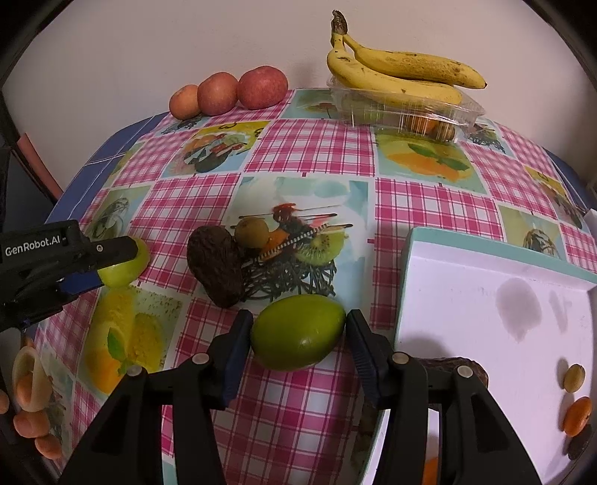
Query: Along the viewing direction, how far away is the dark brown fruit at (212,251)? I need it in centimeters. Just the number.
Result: 13.7
